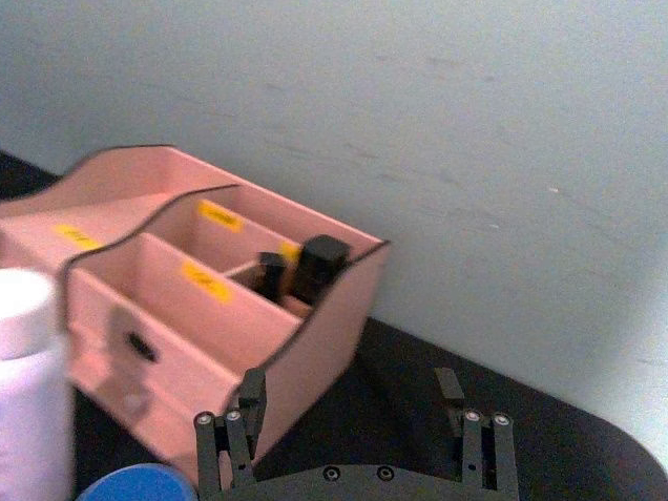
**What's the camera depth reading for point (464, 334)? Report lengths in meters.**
0.470 metres.

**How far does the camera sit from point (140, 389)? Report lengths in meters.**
0.287 metres.

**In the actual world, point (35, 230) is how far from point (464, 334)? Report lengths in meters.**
0.431 metres.

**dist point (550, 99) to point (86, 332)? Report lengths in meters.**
0.429 metres.

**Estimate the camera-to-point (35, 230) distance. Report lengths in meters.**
0.334 metres.

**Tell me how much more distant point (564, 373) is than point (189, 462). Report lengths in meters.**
0.168 metres.

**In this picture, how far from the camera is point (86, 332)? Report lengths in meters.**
0.299 metres.

